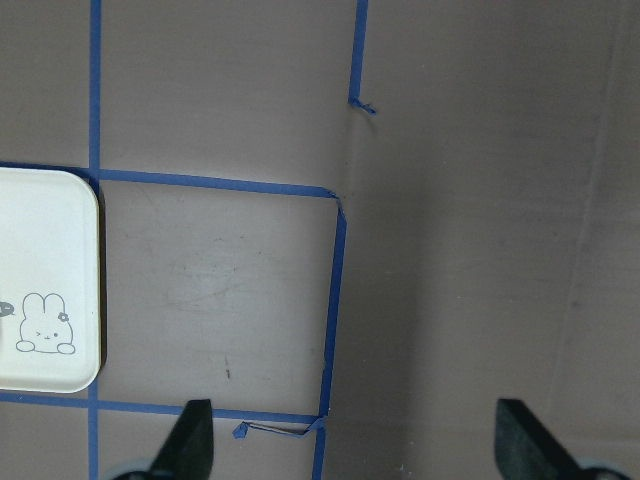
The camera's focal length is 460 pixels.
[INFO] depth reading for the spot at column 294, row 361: 47.7 cm
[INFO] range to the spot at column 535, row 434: 12.2 cm
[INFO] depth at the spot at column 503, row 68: 43.1 cm
